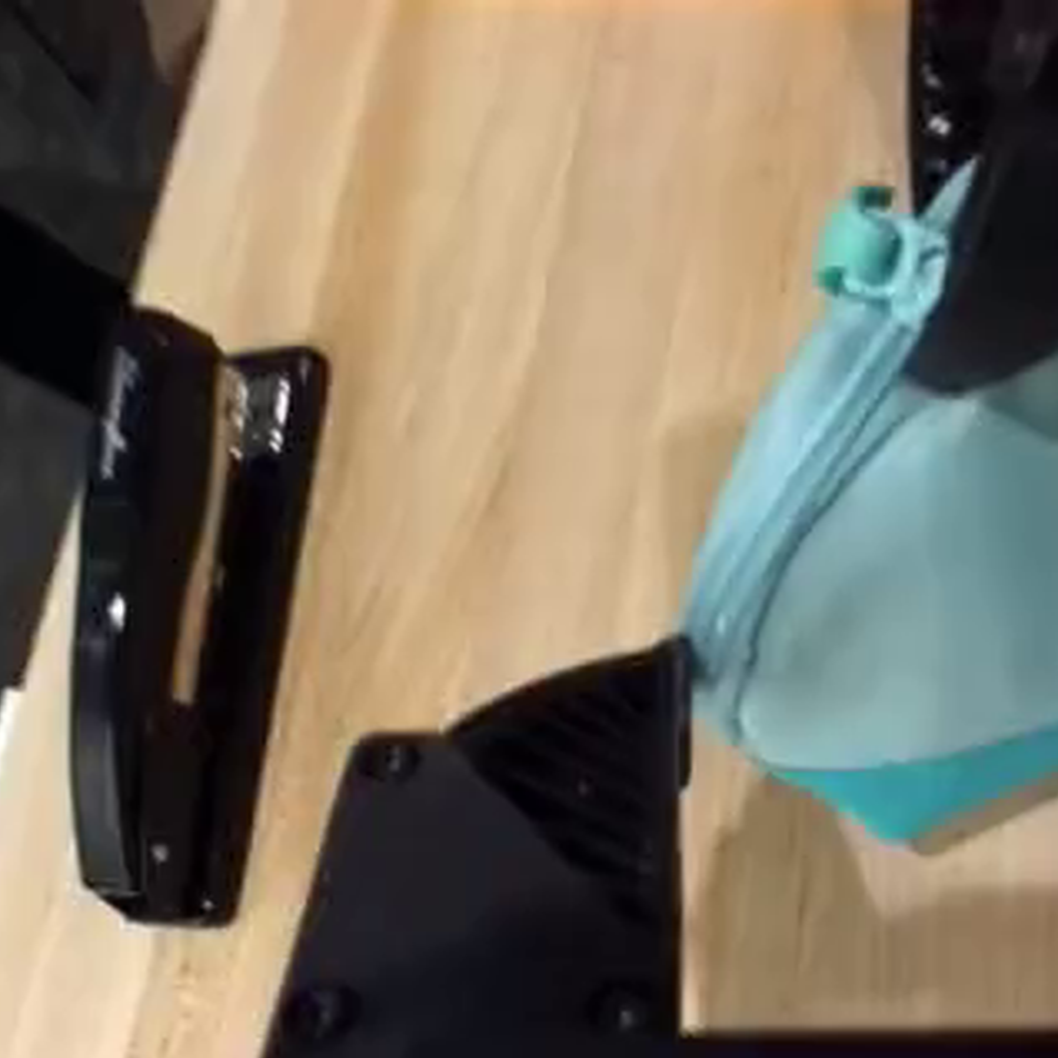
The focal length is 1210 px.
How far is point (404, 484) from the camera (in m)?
0.38
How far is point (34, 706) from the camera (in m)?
0.42
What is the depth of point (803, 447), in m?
0.20
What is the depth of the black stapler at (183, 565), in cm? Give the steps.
Actual size ~ 16.9 cm
Edges: (123, 913), (221, 349)
Size in the image = sqrt((221 - 123)**2 + (913 - 349)**2) = 572 px
Depth = focal length * actual size / size in the image = 1210 * 16.9 / 572 = 35.8 cm
